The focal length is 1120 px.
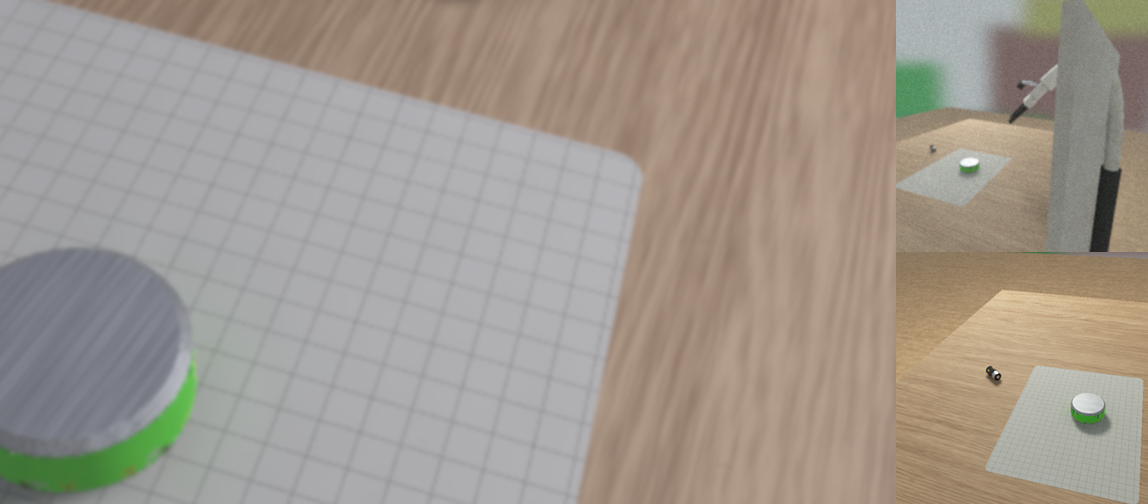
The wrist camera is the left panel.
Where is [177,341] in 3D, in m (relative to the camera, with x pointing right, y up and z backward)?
(-0.092, -0.030, -0.376)

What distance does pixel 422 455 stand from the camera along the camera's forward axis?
15.79 inches

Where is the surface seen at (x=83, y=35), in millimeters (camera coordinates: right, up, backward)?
(-167, 99, -509)

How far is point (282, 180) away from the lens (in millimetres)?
472

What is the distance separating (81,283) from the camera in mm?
384

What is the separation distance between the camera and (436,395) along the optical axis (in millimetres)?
418

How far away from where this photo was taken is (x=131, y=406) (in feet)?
1.173

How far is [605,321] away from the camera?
0.450 metres

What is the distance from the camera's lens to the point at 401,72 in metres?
0.523

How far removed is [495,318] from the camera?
17.44 inches

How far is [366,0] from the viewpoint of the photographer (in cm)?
55.0
